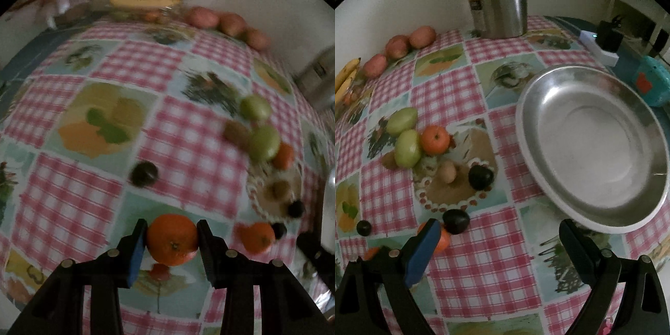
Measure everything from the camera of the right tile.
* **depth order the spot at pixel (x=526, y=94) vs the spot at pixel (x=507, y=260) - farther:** The spot at pixel (x=526, y=94)
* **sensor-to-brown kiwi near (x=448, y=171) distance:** 16.4 cm
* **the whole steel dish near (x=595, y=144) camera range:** 18.2 cm
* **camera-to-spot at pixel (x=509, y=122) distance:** 19.9 cm
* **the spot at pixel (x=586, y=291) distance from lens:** 11.9 cm
